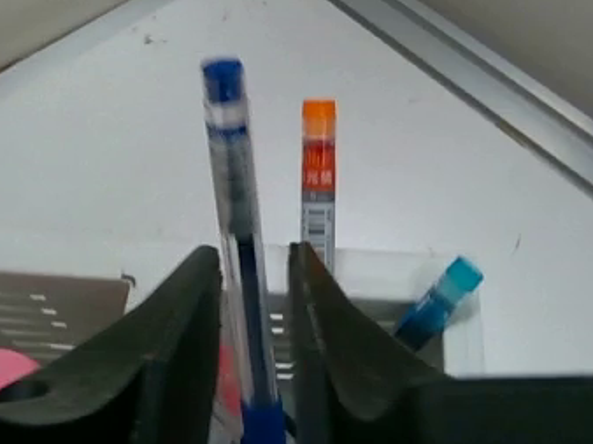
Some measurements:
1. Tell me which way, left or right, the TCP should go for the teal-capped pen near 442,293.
Right
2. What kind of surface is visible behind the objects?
It is a plain white surface with a few small dark marks.
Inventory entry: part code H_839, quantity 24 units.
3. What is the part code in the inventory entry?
H_839
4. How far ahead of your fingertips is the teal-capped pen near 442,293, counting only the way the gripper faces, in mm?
13 mm
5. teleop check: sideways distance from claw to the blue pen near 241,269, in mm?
Left 3 mm
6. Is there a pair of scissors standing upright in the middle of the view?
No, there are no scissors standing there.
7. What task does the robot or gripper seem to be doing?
Picking up or placing a pen
